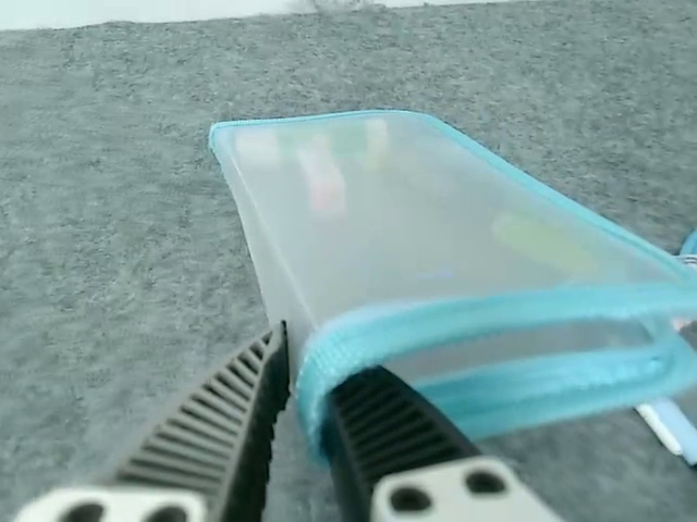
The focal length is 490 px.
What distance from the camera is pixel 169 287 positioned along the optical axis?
231 mm

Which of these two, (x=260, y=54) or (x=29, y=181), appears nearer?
(x=29, y=181)

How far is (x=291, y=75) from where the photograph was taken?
327 mm

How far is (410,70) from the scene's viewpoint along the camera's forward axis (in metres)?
0.33

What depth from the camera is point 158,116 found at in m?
0.30

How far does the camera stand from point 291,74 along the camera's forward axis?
0.33 meters

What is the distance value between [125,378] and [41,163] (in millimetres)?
150

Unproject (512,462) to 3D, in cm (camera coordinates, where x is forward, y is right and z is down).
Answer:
(18.7, 6.3, 7.6)

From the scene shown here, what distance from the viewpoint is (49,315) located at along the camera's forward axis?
22.1 cm

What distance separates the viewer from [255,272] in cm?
23.0

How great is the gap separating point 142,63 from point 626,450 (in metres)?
0.35

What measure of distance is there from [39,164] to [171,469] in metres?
0.26

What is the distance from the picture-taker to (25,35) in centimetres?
35.2

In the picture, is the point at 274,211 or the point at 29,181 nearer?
the point at 274,211

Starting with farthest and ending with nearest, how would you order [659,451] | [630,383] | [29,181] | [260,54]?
1. [260,54]
2. [29,181]
3. [659,451]
4. [630,383]

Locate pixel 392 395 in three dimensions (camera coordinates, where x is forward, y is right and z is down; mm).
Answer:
(102, 9, 28)

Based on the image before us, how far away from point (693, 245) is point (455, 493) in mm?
241

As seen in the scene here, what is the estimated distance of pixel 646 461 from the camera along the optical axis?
0.19 meters

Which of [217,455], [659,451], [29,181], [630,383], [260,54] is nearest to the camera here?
[217,455]

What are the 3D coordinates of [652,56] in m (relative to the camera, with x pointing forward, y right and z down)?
(0.349, 0.217, -0.146)

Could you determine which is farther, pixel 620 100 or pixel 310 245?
pixel 620 100

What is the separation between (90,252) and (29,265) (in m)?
0.03

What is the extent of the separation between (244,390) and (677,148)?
30.4cm
